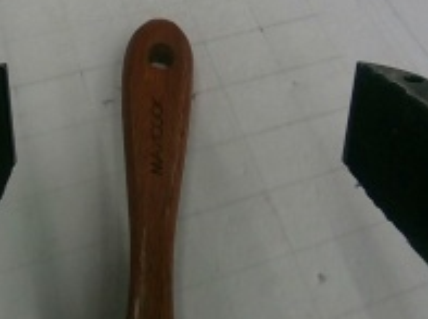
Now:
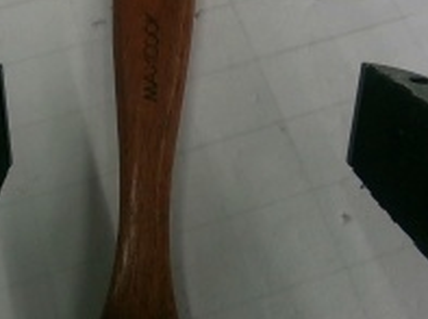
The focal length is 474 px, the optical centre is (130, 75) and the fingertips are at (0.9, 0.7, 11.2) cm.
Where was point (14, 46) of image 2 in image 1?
[34, 120]
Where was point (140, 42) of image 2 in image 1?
[147, 123]
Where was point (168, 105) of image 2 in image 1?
[171, 178]
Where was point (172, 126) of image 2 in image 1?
[175, 198]
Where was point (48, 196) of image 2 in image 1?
[66, 257]
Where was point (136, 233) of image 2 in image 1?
[145, 291]
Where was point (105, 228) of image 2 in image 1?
[116, 286]
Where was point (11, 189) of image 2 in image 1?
[32, 251]
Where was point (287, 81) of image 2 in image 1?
[270, 156]
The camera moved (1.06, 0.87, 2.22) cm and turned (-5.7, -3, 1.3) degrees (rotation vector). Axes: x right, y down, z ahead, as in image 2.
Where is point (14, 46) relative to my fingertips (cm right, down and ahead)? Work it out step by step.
In image 1: (34, 120)
Lens distortion: small
Corrected for the turn = (34, 120) rotated by (5.7, 3, -1.3) degrees = (60, 74)
Disparity in x = 60 − 14 = 46 px
Pixels from centre = 60 − 130 = -70 px
Depth = (focal length × move right − pixels from centre × move ahead) / disparity = (474 × 1.06 − (-70) × 2.22) / 46 = (502.44 − (-155.4)) / 46 = 657.84 / 46 = 14.3 cm
Right of the camera = (x − centre x) × depth / focal length = (14 − 130) × 14.3 / 474 = -3.5 cm
Down from the camera = (y − centre y) × depth / focal length = (46 − 75) × 14.3 / 474 = -0.9 cm
From the fingertips = (right, down, depth) − fingertips = (-3.5, -0.9, 14.3) − (0.9, 0.7, 11.2) = (-4.4, -1.6, 3.1) cm
Would closing now pinch that exact spot? no
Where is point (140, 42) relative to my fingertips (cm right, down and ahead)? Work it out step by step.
In image 1: (147, 123)
Lens distortion: small
Corrected for the turn = (147, 123) rotated by (5.7, 3, -1.3) degrees = (172, 75)
Disparity in y = 75 − 42 = 33 px
Pixels from centre = 75 − 75 = 0 px
Depth = (focal length × move down − pixels from centre × move ahead) / disparity = (474 × 0.87 − 0 × 2.22) / 33 = (412.38 − 0) / 33 = 412.38 / 33 = 12.5 cm
Right of the camera = (x − centre x) × depth / focal length = (140 − 130) × 12.5 / 474 = 0.3 cm
Down from the camera = (y − centre y) × depth / focal length = (42 − 75) × 12.5 / 474 = -0.9 cm
From the fingertips = (right, down, depth) − fingertips = (0.3, -0.9, 12.5) − (0.9, 0.7, 11.2) = (-0.6, -1.6, 1.3) cm
Would closing now pinch that exact spot? no
